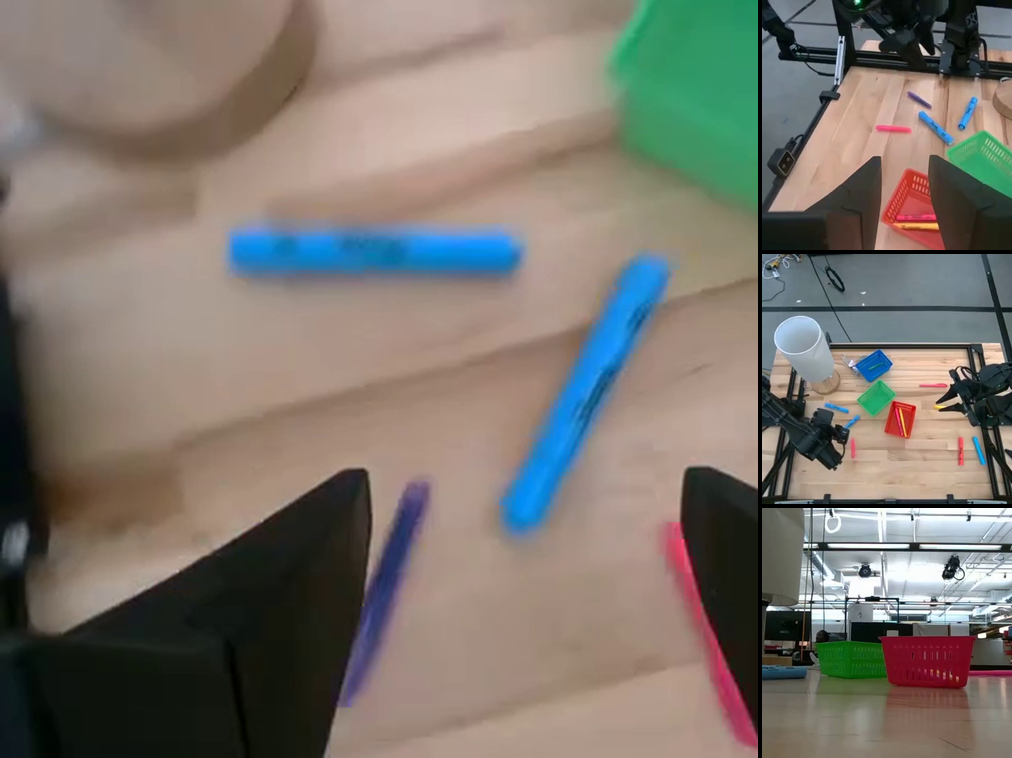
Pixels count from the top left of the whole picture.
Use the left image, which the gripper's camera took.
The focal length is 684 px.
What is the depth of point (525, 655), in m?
0.27
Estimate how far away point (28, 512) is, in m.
0.26
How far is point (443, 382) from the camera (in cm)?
28.7
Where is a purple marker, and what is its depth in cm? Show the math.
Location: (388, 559)
Endpoints: (344, 706), (420, 480)
Apparent size = sqrt((420 - 344)^2 + (706 - 480)^2) = 238 px
True size ≈ 9.2 cm
Depth = focal length * true size / apparent size = 684 * 9.2 / 238 = 26.4 cm
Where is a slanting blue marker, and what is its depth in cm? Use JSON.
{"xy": [582, 400], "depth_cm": 26.7}
